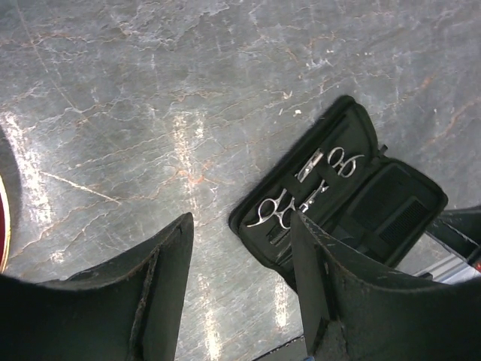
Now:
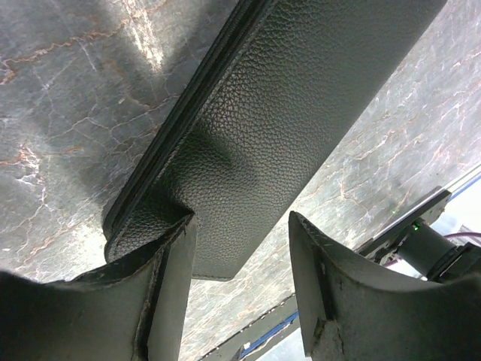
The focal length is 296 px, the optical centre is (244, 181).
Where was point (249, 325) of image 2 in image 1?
[277, 349]
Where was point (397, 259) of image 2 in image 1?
hidden
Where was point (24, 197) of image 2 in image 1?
[209, 197]
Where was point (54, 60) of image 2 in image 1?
[238, 148]
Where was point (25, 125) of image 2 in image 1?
[221, 168]
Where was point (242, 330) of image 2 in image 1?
[271, 352]
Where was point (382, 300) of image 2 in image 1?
on the gripper
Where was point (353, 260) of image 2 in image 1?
on the gripper
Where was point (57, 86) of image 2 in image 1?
[235, 156]
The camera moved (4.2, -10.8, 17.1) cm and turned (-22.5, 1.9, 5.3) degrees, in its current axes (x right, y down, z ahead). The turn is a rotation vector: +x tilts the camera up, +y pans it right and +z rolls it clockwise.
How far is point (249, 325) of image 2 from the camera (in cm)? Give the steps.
Match in image 1: (277, 349)
Lens distortion: small
Without the rotation = (277, 349) rotated by (22.5, -1.9, -5.3) degrees = (272, 215)
Shift in y = 215 − 325 = -110 px
Pixels from centre = 215 − 181 = 34 px
Depth = (focal length × move down − pixels from centre × move ahead) ÷ shift = (296 × (-10.8) − 34 × 17.1) ÷ (-110) = (-3196.8 − 581.4) ÷ (-110) = -3778.2 ÷ (-110) = 34.3 cm
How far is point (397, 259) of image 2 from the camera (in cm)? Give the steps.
Match in image 1: hidden, so can't triangulate
Estimated depth ≈ 48.2 cm
